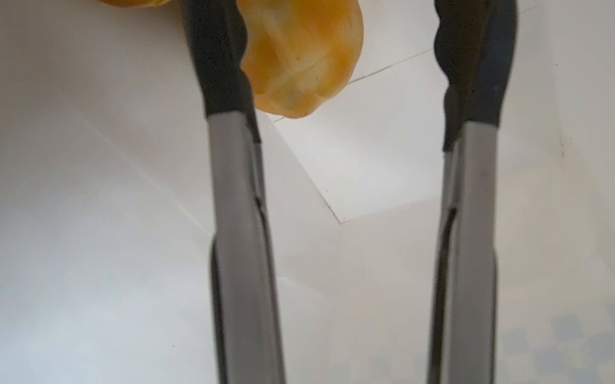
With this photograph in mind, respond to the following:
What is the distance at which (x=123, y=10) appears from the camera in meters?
0.179

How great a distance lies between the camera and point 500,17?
0.077 meters

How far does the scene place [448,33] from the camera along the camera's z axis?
87mm

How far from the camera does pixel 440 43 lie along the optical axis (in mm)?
89

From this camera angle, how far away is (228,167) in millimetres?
76

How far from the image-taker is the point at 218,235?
2.90 inches

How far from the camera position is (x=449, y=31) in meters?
0.087

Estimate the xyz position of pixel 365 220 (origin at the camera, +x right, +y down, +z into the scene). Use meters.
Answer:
(0.047, 0.021, 0.323)

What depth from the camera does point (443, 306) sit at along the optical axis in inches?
2.76

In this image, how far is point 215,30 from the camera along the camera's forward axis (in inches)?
3.23

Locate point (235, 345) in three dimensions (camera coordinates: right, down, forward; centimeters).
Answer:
(-1.1, 2.4, 6.9)

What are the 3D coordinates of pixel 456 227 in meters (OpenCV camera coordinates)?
(0.027, 0.006, 0.071)
